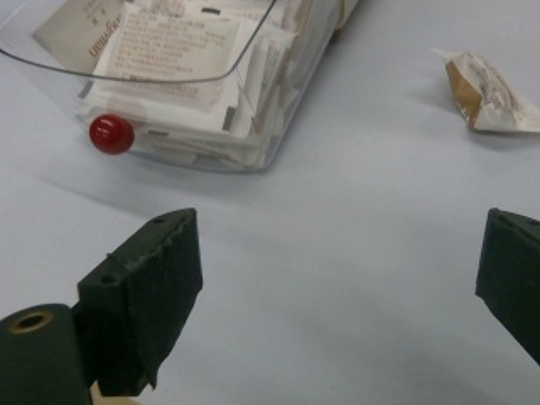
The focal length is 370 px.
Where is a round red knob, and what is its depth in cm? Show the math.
Pixel: (110, 129)
Endpoints: (97, 148), (124, 120)
Size in pixels = √((124 - 97)² + (148 - 120)²) = 39 px
Actual size ≈ 1.6 cm
Distance = focal length · actual size / size in pixels = 370 · 1.6 / 39 = 15.2 cm
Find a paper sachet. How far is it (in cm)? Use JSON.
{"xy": [498, 110], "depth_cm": 16.6}
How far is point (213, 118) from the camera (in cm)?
15.0
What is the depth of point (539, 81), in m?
0.202
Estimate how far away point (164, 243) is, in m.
0.076
